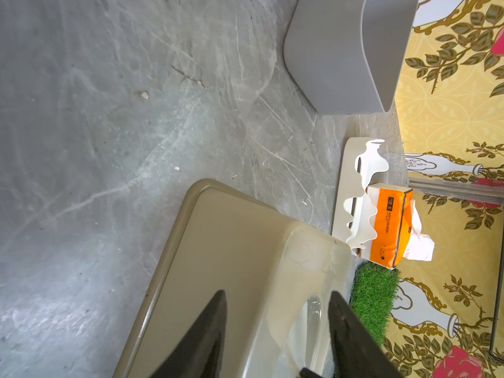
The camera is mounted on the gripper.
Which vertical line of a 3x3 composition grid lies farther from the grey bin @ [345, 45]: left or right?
left
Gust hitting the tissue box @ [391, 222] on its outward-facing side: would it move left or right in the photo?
left
